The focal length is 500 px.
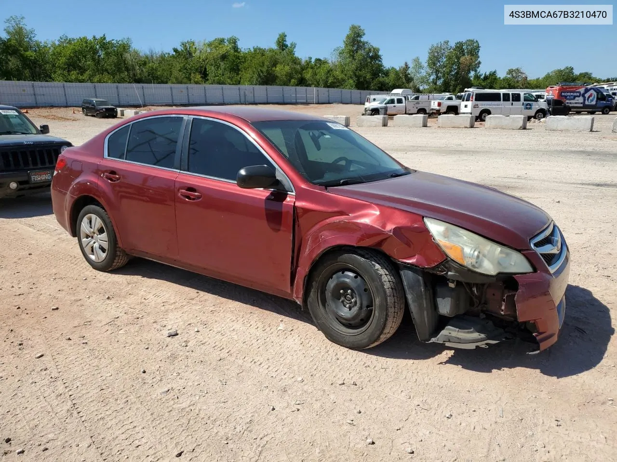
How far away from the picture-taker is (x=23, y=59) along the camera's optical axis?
6994 centimetres

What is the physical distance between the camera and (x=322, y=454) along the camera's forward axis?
2.61 m

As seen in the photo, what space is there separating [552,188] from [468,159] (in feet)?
15.2

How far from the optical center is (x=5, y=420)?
114 inches

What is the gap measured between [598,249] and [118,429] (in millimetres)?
5413

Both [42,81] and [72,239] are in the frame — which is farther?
[42,81]

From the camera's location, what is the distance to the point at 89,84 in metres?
48.9

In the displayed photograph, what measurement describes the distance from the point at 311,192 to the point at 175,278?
7.13 ft

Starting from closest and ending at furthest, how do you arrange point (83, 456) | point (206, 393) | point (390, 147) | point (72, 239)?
point (83, 456), point (206, 393), point (72, 239), point (390, 147)

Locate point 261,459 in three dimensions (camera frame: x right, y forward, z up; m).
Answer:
(-0.24, 2.57, -1.17)

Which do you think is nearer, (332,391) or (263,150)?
(332,391)

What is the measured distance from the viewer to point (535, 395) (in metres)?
3.08

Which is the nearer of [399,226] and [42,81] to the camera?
[399,226]

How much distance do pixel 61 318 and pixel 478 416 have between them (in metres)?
3.35

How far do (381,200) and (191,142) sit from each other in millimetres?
1867

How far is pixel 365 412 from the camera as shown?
9.65 ft

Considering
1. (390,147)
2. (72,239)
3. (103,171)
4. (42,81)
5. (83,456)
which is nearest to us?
(83,456)

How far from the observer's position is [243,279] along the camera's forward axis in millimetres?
4055

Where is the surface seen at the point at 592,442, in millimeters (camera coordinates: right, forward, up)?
(1499, 2654, -1120)

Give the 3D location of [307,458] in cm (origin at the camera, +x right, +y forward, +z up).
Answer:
(-1, 257, -117)

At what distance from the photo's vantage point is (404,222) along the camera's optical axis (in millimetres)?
3248

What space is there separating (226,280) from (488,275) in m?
2.12

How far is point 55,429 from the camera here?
2.80 meters
